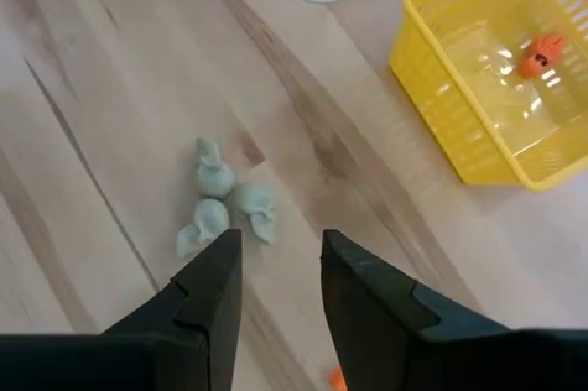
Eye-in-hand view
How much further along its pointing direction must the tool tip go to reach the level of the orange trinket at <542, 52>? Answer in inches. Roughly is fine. 6 in
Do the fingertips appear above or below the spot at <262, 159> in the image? below
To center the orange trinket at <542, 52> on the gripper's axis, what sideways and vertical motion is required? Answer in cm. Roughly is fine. 17 cm to the right / 5 cm up
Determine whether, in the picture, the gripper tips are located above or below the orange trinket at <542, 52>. below
